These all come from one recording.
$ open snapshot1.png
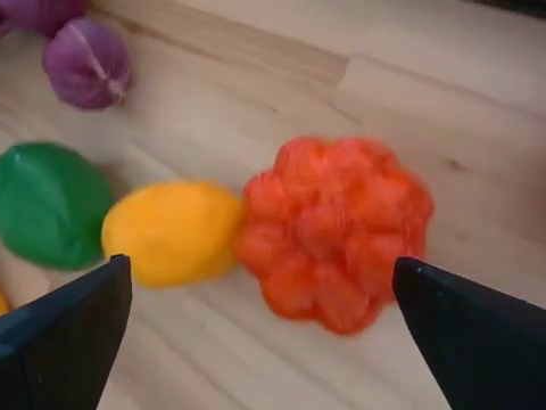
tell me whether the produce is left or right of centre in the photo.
left
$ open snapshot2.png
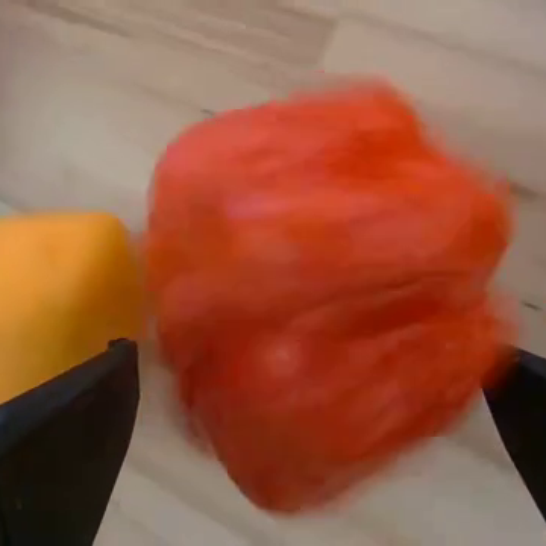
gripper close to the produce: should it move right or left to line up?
left
